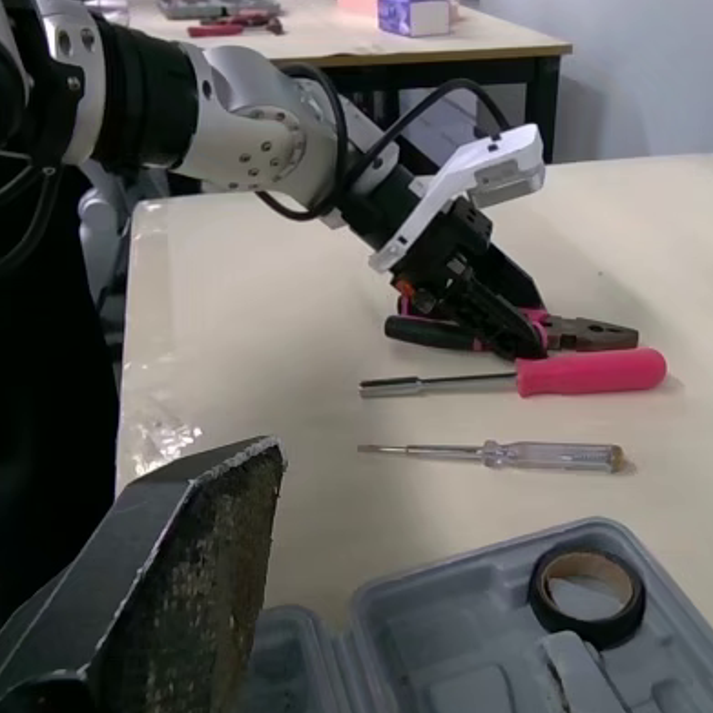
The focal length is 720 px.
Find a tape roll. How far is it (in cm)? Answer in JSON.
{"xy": [566, 562], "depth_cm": 29.1}
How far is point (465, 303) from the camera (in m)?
0.41
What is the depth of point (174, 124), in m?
0.33
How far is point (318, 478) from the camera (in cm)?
34.9
